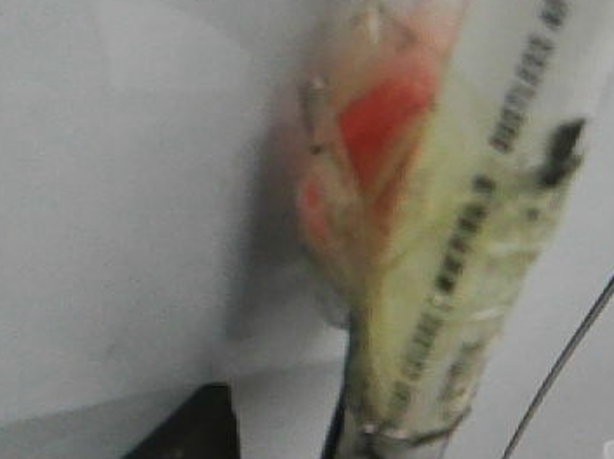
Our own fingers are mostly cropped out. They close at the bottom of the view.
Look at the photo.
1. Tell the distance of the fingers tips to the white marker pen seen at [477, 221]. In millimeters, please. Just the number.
43
